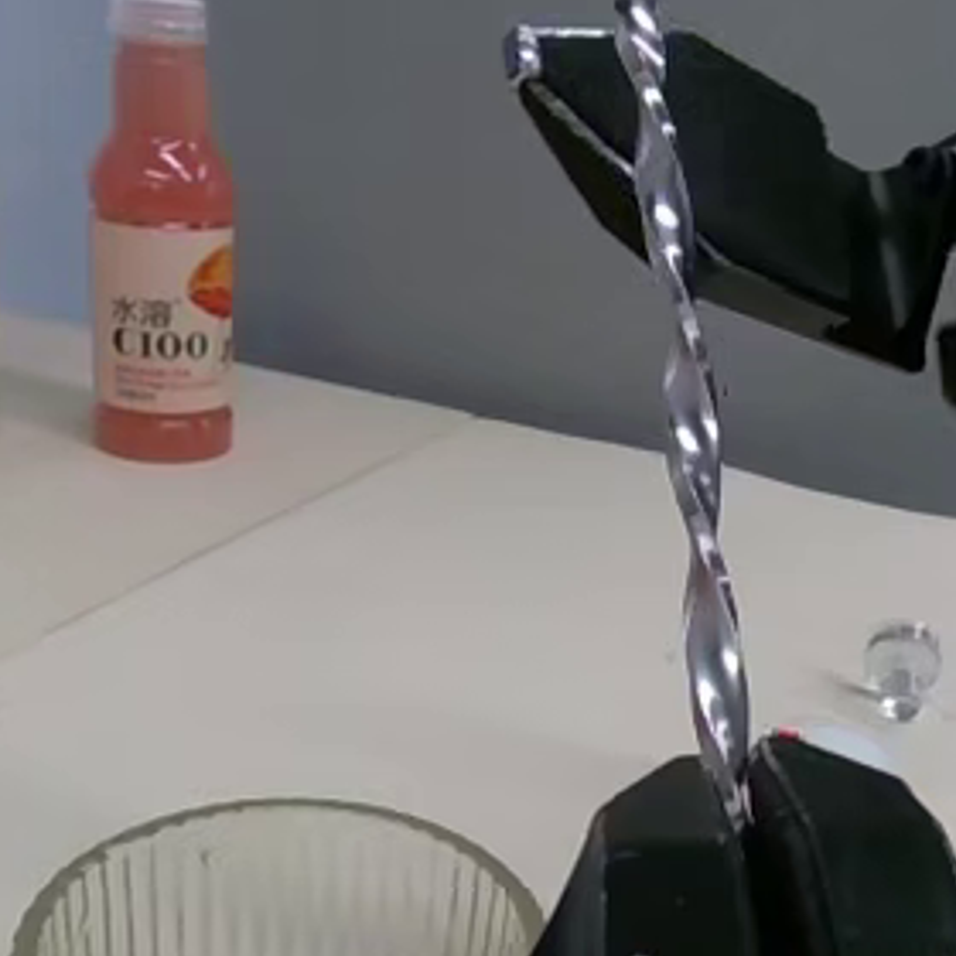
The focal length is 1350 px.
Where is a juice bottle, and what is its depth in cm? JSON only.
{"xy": [162, 189], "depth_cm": 57.9}
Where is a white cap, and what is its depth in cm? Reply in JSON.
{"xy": [155, 18], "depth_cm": 56.3}
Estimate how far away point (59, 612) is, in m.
0.464
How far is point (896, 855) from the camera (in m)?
0.074
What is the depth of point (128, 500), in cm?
56.5
